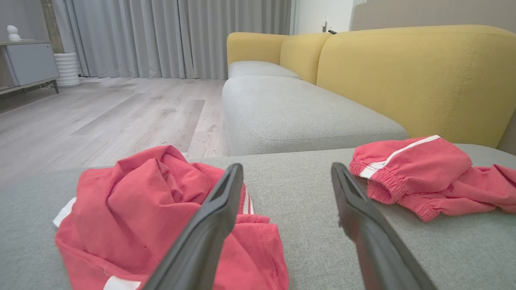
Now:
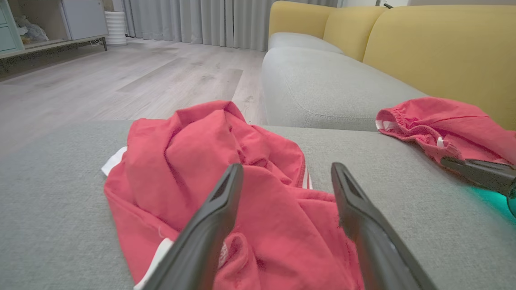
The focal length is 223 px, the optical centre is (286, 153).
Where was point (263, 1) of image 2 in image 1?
[219, 32]
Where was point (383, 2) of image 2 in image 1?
[328, 29]
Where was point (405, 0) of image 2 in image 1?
[346, 25]
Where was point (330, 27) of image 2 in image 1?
[285, 53]
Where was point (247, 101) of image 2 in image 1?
[210, 131]
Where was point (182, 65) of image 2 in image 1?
[141, 100]
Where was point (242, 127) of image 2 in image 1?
[182, 167]
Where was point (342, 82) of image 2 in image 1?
[294, 106]
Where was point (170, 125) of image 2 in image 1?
[112, 175]
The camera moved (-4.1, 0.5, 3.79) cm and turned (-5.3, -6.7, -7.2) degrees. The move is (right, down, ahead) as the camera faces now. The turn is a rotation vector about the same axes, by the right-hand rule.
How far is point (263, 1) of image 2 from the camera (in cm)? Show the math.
In image 1: (219, 32)
Lens distortion: small
Without the rotation = (219, 32) rotated by (5.3, 6.7, 7.2) degrees = (261, 1)
Disparity in x = 261 - 263 = -2 px, too small to triangulate
Depth by eye ~ 304.0 cm
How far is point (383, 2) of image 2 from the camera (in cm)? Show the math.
In image 1: (328, 29)
Lens distortion: small
Without the rotation = (328, 29) rotated by (5.3, 6.7, 7.2) degrees = (377, 4)
Disparity in x = 377 - 383 = -6 px, too small to triangulate
Depth by eye ~ 187.2 cm
